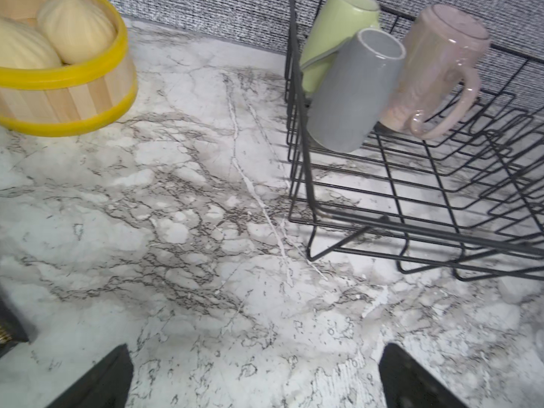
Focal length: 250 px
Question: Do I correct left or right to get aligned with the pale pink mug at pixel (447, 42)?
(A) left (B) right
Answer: (B) right

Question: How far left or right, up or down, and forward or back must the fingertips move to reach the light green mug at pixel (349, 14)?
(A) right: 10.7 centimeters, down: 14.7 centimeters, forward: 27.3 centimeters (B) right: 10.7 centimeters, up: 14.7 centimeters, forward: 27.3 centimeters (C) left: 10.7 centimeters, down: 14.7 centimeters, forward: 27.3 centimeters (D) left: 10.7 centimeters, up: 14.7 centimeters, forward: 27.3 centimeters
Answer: (B) right: 10.7 centimeters, up: 14.7 centimeters, forward: 27.3 centimeters

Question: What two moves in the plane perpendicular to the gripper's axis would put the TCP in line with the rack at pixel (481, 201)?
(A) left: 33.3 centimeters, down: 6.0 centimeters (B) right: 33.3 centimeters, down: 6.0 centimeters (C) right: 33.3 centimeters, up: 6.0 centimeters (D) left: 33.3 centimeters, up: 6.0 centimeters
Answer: (B) right: 33.3 centimeters, down: 6.0 centimeters

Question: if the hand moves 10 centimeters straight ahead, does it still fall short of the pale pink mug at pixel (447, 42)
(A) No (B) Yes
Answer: (B) Yes

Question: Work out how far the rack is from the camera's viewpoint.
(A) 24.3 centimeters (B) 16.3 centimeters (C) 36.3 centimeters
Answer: (C) 36.3 centimeters

